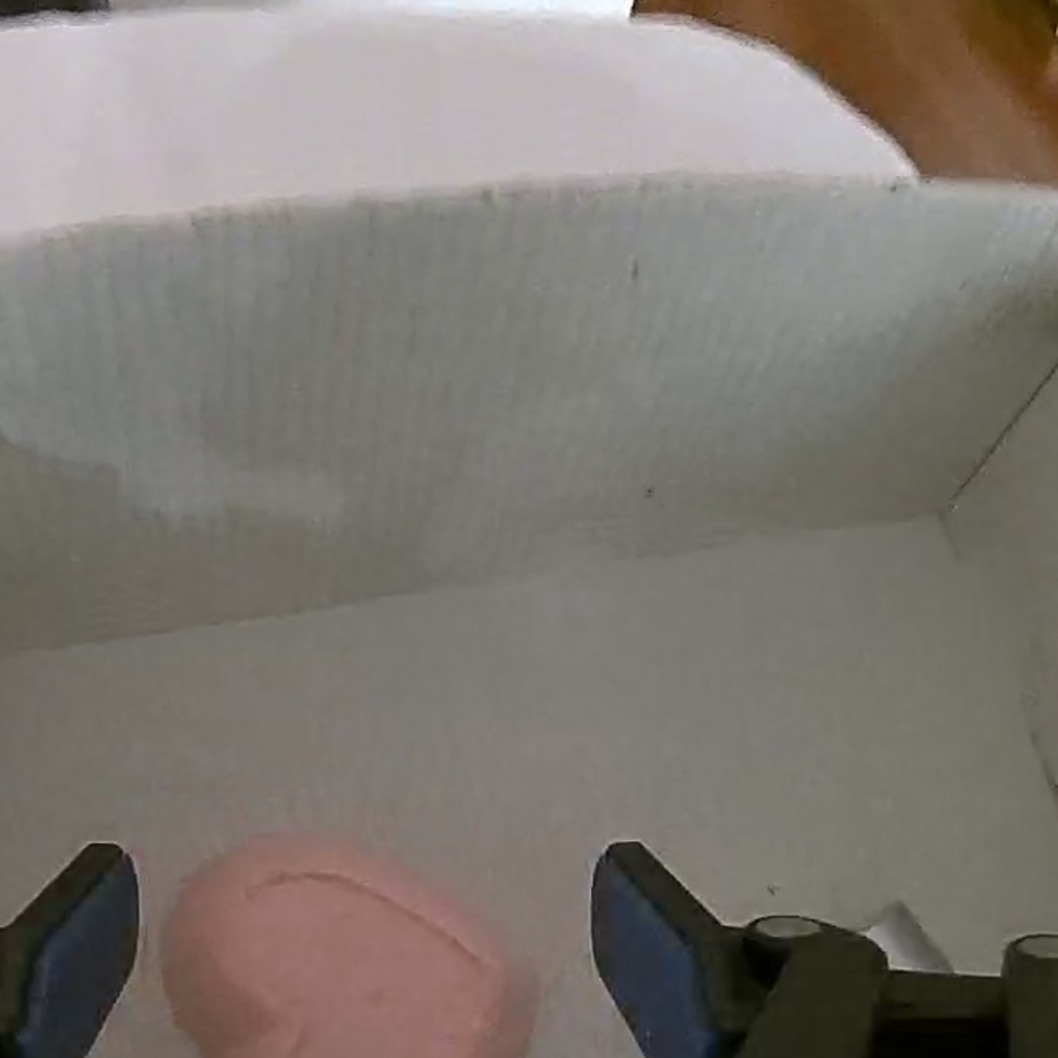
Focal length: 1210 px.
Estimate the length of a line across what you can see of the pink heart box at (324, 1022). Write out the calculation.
Real size: about 6.5 cm
Edges: (175, 1022), (532, 1022)
Size in pixels = 532 - 175 = 357 px
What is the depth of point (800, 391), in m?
0.232
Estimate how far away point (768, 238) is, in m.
0.194
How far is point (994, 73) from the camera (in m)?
1.821
